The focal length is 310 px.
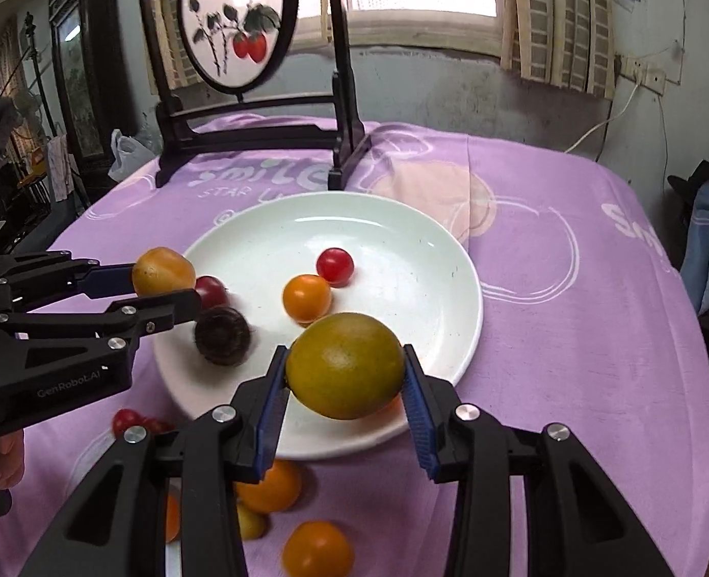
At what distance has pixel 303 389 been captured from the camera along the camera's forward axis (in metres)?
0.095

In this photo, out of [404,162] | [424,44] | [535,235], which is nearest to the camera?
[535,235]

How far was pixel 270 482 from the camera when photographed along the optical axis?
13.6cm

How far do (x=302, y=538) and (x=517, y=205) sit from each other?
353mm

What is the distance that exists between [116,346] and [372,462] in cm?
15.0

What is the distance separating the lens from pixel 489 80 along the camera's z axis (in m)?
0.722

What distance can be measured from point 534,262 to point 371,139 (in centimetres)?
33.4

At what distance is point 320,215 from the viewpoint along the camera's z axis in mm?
310

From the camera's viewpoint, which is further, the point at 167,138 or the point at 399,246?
the point at 167,138

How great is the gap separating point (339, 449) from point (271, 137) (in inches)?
17.09

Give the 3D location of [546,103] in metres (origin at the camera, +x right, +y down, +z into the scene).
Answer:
(0.590, -0.553, 0.699)

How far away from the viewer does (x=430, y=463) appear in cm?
6.7

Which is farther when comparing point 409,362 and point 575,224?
point 575,224

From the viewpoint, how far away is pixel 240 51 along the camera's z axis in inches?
12.56

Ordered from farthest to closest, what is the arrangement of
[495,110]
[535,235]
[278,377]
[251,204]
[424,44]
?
[495,110]
[424,44]
[251,204]
[535,235]
[278,377]

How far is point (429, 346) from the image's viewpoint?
0.214 meters

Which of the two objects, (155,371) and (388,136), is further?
(388,136)

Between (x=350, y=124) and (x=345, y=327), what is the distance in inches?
14.10

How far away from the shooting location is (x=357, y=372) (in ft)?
0.302

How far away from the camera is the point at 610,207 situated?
0.966 feet

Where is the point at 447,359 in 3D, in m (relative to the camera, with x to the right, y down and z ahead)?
(0.060, 0.046, 0.192)

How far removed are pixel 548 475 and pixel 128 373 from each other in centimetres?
12.8

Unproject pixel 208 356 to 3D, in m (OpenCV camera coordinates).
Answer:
(-0.102, 0.049, 0.200)
